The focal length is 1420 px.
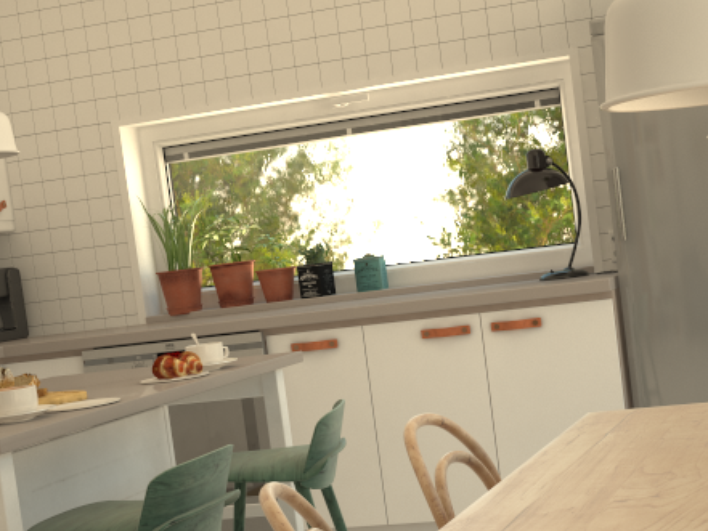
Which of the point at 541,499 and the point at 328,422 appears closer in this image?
the point at 541,499

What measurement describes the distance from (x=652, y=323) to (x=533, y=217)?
95cm

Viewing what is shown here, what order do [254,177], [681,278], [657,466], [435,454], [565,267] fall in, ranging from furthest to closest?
1. [254,177]
2. [565,267]
3. [435,454]
4. [681,278]
5. [657,466]

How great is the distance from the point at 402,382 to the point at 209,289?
1.31 meters

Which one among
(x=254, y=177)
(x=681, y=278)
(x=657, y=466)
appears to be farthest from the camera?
(x=254, y=177)

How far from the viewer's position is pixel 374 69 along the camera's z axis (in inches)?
212

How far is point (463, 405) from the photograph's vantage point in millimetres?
4756

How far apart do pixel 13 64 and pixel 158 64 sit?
25.3 inches

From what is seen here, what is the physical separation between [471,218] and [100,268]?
1.53 m

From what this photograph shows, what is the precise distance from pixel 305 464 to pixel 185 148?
2.78 metres

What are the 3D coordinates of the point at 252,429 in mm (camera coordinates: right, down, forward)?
(-351, 574, 5002)

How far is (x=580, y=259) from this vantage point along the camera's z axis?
5.30m

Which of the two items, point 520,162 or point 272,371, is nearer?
point 272,371

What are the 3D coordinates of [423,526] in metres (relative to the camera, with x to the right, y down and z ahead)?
(0.24, 0.91, 4.89)

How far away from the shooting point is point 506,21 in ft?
17.1

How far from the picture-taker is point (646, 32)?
1217 mm

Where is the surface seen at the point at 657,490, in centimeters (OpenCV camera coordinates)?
(40, 30, 185)

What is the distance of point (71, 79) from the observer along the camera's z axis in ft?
19.2

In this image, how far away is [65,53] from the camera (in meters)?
5.84

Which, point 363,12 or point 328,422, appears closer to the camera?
point 328,422

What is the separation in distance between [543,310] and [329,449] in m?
1.44

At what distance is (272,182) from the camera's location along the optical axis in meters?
5.75

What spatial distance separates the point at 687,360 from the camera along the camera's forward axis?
178 inches
